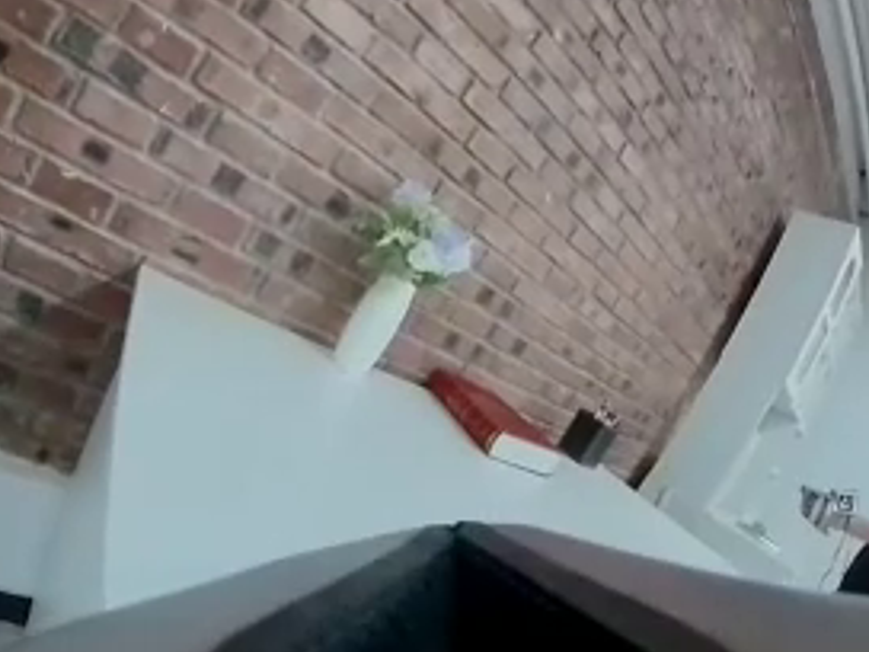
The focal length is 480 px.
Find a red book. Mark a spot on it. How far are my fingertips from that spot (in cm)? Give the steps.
Where the fingertips would meet: at (472, 520), depth ≈ 11.0 cm
Red book: at (477, 407), depth ≈ 87.3 cm
Forward = object depth - fingertip depth = 87.3 - 11.0 = 76.3 cm
Right of the fingertips ≈ 6.3 cm
Down from the fingertips ≈ 14.8 cm
Straight-line distance = √(forward² + right² + down²) = √(76.3² + 6.3² + 14.8²) = 78.0 cm
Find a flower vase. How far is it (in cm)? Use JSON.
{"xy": [372, 330], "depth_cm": 79.4}
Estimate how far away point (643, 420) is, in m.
1.627
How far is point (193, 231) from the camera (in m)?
0.680
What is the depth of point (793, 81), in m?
1.481
